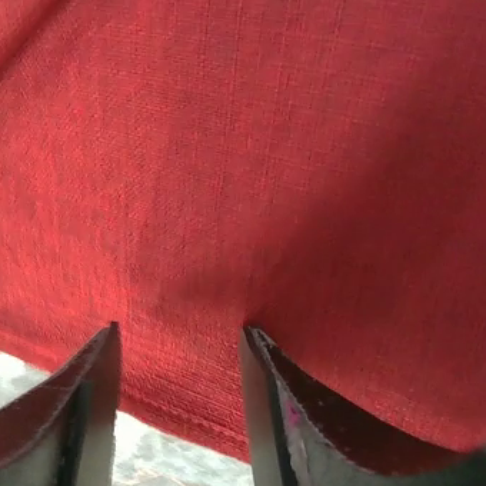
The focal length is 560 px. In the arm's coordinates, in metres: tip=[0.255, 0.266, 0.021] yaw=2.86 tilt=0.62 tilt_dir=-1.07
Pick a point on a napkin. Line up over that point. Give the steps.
Napkin: at (278, 135)
Spot straight below the gripper: (196, 326)
Offset right in the picture ≈ 0.021 m
Offset up in the picture ≈ 0.055 m
Picture right, in the arm's axes = (cos(yaw), sin(yaw)) = (cos(2.86), sin(2.86)) = (-0.961, 0.278)
Picture up, in the arm's axes = (-sin(yaw), cos(yaw)) = (-0.278, -0.961)
Move = offset right * picture right + offset up * picture up = 0.021 * (-0.961, 0.278) + 0.055 * (-0.278, -0.961) = (-0.035, -0.047) m
New position = tip + move = (0.255, 0.266) + (-0.035, -0.047) = (0.220, 0.219) m
Length of the move = sqrt((-0.035)^2 + (-0.047)^2) = 0.059 m
Lined up before moving (within 0.02 m)? 0.059 >= 0.02, so no
